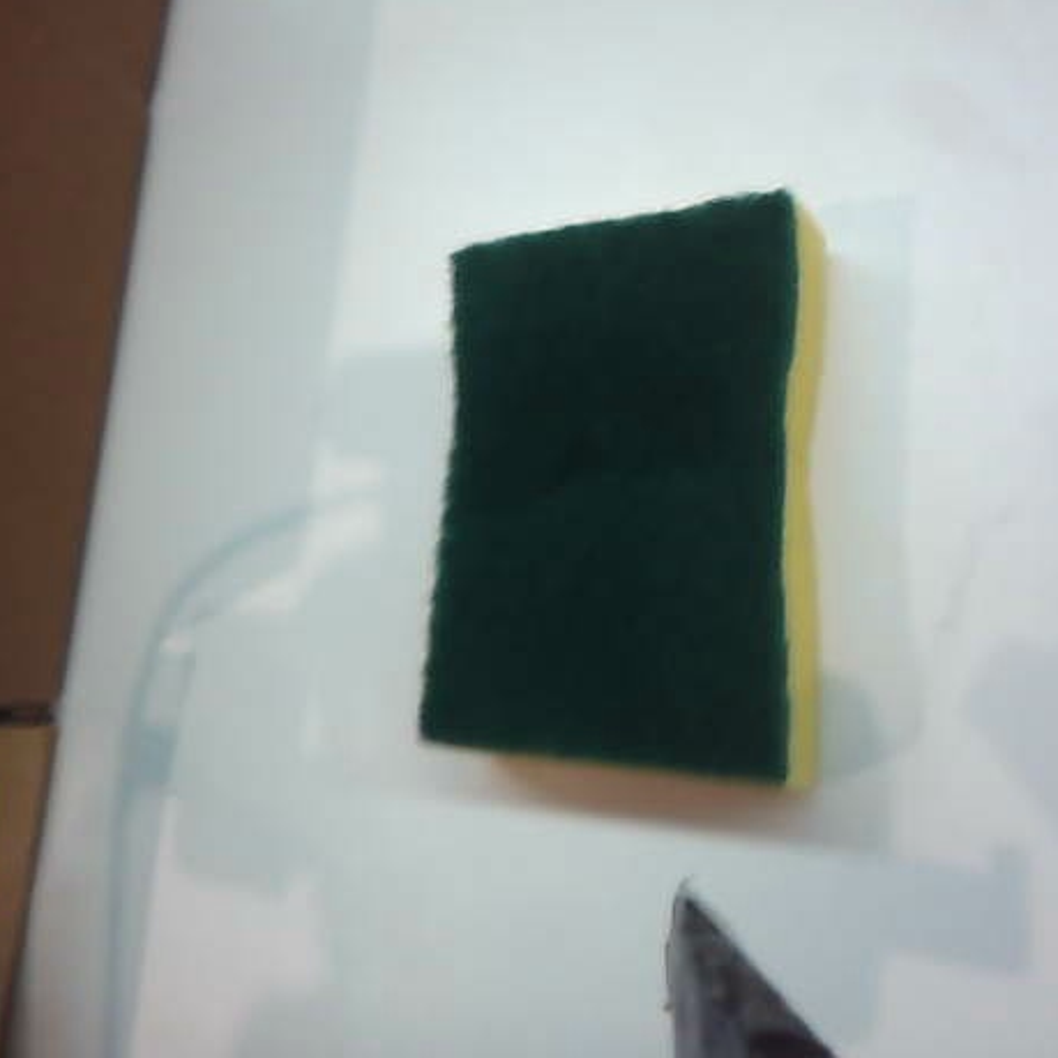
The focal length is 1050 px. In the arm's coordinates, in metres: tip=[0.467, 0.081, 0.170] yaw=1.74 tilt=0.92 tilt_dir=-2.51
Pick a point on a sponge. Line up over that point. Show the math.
Sponge: pixel (628, 517)
Spot straight below the gripper: (723, 841)
Gap right in the picture ≈ -0.006 m
Gap up in the picture ≈ 0.058 m
Picture right, in the arm's axes = (cos(yaw), sin(yaw)) = (cos(1.74), sin(1.74)) = (-0.168, 0.986)
Picture up, in the arm's axes = (-sin(yaw), cos(yaw)) = (-0.986, -0.168)
Move = gap right * picture right + gap up * picture up = -0.006 * (-0.168, 0.986) + 0.058 * (-0.986, -0.168) = (-0.056, -0.016) m
Goal = tip + move = (0.467, 0.081) + (-0.056, -0.016) = (0.411, 0.065) m
Length of the move = sqrt((-0.056)^2 + (-0.016)^2) = 0.058 m
Lined up before the move (within 0.02 m)? 0.058 >= 0.02, so no
